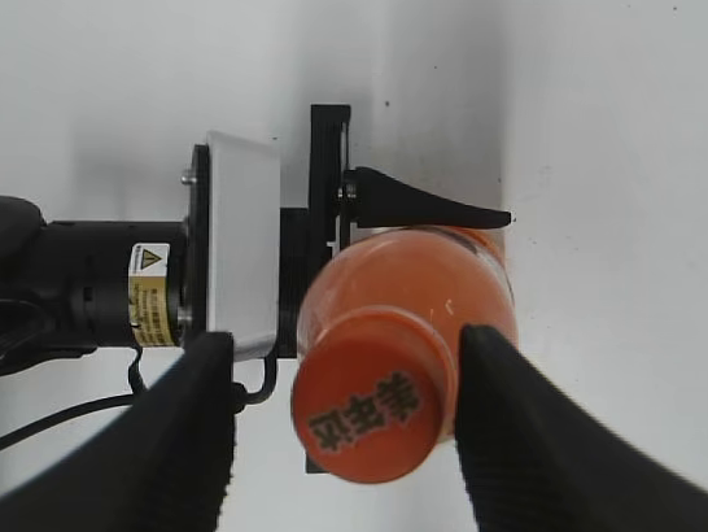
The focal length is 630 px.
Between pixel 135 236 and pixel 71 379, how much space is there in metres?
0.19

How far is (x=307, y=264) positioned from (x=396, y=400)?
14.2 cm

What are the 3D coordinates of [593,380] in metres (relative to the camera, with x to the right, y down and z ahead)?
(0.125, 0.060, 0.337)

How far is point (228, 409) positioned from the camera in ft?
0.38

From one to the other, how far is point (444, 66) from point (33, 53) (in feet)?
0.82

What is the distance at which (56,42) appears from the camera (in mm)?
382

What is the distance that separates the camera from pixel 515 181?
0.33 m

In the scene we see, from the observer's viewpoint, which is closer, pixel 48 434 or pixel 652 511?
pixel 652 511

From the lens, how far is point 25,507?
6.8cm

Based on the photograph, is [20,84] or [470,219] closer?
[470,219]

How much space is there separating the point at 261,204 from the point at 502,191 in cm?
17.2

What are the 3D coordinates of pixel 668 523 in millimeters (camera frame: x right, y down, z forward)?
(31, 25, 64)

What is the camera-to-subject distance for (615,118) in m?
0.32

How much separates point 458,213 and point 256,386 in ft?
0.56

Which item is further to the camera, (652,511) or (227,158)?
(227,158)

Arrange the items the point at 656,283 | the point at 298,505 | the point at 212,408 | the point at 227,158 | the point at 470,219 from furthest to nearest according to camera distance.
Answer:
the point at 298,505 → the point at 656,283 → the point at 470,219 → the point at 227,158 → the point at 212,408

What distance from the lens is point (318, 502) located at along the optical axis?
0.38m

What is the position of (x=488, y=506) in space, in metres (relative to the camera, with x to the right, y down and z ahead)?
(0.021, 0.038, 0.103)

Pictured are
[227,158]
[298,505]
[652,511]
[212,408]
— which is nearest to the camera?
[652,511]

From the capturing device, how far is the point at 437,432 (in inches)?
4.51

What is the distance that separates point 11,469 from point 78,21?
288 millimetres

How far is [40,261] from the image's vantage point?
0.832 ft

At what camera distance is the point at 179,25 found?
364mm
